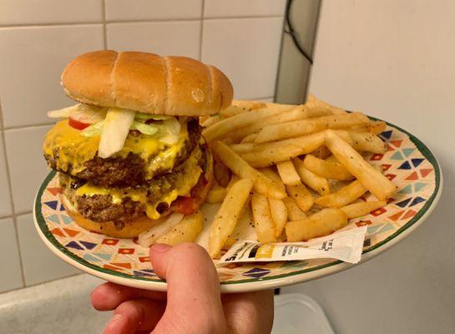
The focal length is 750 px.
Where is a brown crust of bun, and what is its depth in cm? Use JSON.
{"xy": [147, 83], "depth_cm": 46.8}
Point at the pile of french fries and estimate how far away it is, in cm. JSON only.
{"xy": [285, 173], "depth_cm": 51.3}
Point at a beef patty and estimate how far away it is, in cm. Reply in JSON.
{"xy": [129, 164], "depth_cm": 46.7}
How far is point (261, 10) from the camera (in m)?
0.689
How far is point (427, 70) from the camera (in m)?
0.543
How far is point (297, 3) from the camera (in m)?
0.687
